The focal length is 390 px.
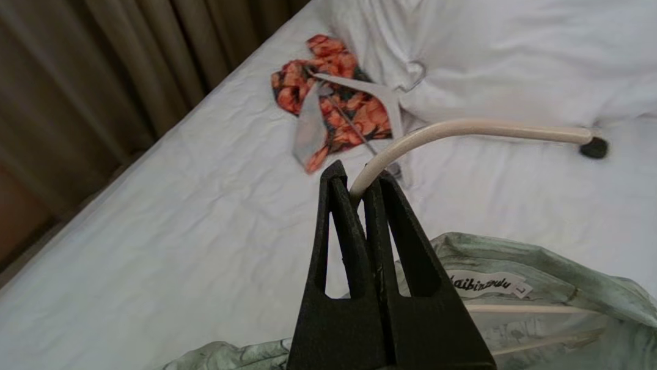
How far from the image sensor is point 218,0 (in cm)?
178.4

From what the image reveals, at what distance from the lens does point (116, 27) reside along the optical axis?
1.475 meters

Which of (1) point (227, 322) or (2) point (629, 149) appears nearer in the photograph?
(1) point (227, 322)

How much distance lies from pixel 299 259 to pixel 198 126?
0.513 m

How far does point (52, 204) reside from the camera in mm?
1675

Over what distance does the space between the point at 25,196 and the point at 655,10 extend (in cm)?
210.8

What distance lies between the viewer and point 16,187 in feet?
5.130

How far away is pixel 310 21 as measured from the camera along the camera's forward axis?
1337 millimetres

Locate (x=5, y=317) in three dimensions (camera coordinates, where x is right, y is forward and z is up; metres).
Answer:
(-0.652, 0.782, -0.268)

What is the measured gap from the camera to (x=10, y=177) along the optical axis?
1532 millimetres

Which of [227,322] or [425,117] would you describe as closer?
[227,322]

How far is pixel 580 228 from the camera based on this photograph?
2.663 feet

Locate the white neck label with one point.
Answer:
(487, 285)

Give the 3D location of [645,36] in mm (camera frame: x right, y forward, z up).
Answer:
(645, 795, 303)

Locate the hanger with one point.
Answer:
(474, 128)

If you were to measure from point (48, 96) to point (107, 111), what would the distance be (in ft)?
0.762

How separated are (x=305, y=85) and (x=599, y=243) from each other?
797mm

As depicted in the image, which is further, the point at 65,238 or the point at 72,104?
the point at 72,104

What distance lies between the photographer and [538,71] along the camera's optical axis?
0.830m
